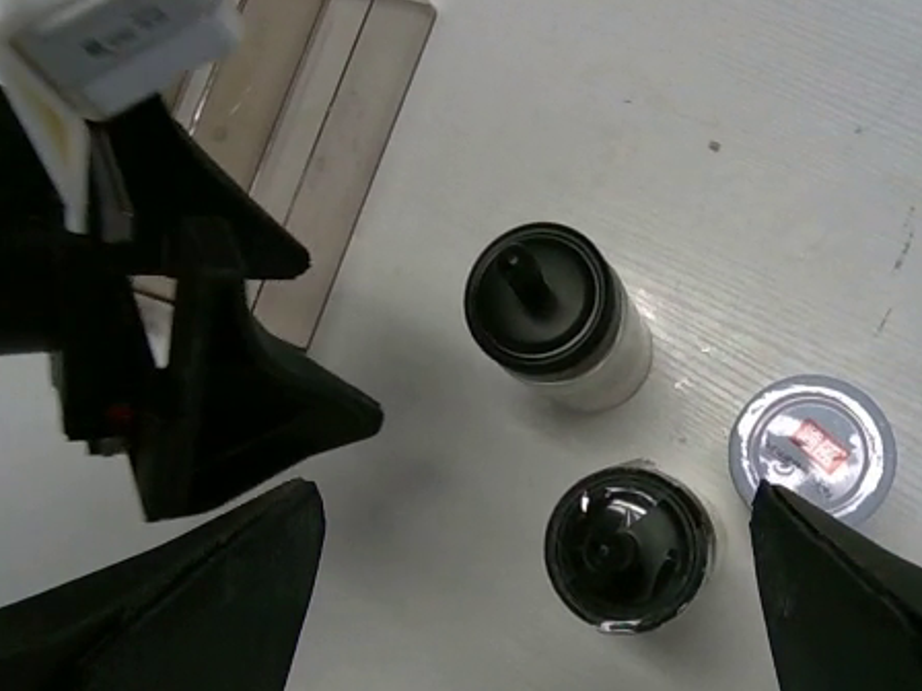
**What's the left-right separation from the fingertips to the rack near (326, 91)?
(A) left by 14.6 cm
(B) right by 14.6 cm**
A

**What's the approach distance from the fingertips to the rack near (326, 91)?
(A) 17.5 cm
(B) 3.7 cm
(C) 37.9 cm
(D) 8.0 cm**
C

